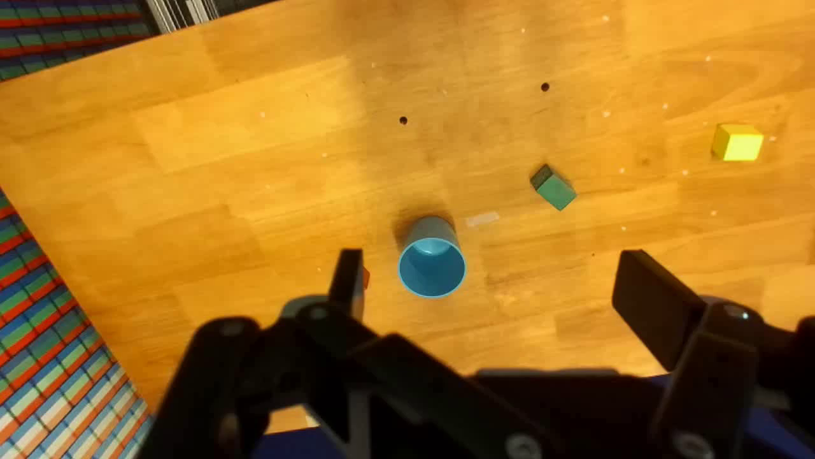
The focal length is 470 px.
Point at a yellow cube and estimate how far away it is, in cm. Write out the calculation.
Pixel: (738, 142)
Opposite edges: (737, 124), (737, 161)
Span in the image = 161 - 124 = 37 px
True span ≈ 4.1 cm
Distance from the camera = focal length · true span / span in the image = 470 · 4.1 / 37 = 52.1 cm
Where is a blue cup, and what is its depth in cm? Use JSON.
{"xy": [432, 259], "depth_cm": 61.3}
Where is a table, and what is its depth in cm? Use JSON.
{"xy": [287, 160], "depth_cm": 58.6}
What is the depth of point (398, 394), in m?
0.08
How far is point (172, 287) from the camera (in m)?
0.67
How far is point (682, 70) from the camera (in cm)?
51.7
